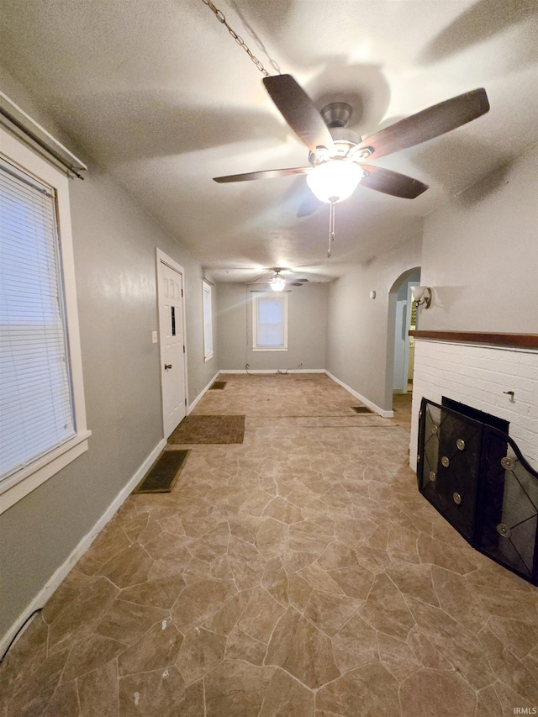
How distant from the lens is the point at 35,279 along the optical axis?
1296 millimetres

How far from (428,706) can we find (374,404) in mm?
3507

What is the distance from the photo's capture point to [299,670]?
1.08 meters

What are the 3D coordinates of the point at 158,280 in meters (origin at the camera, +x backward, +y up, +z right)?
(-2.81, 0.85, -1.20)

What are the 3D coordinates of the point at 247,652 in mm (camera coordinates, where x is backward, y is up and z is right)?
(-1134, -1289, -94)

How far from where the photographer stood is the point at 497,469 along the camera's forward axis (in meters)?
1.64

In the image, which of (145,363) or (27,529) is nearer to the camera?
(27,529)

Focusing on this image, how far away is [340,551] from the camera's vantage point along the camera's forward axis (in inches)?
64.7

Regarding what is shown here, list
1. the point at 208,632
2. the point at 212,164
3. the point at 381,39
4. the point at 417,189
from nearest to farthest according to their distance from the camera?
the point at 381,39 → the point at 208,632 → the point at 417,189 → the point at 212,164

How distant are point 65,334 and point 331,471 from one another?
240 centimetres

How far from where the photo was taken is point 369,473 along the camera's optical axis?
2.49 meters

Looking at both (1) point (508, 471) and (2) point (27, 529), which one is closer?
(2) point (27, 529)

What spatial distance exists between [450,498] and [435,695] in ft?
3.84

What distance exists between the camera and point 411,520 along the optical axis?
1.91 m

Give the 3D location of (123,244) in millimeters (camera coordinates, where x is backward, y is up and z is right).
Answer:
(-2094, 925, -1180)

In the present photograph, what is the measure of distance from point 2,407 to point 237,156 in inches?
75.6

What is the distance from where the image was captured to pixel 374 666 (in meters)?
1.09

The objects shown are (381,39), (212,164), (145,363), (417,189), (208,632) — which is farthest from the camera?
(145,363)

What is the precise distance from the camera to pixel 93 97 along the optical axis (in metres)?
1.28

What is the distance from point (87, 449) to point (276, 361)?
18.5 feet

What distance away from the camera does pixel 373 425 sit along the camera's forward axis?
3.62m

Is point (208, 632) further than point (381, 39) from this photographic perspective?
Yes

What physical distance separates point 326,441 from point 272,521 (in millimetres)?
1427
